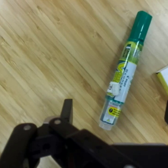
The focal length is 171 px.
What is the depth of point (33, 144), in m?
0.101
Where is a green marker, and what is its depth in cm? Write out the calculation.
Position in the image: (125, 69)
Edges: (104, 129), (145, 11)
Span in pixels = √((145 - 104)² + (129 - 11)²) = 125 px
Real span ≈ 13.2 cm
Depth = focal length · real span / span in pixels = 171 · 13.2 / 125 = 18.1 cm
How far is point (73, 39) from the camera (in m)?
0.198
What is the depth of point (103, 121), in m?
0.182
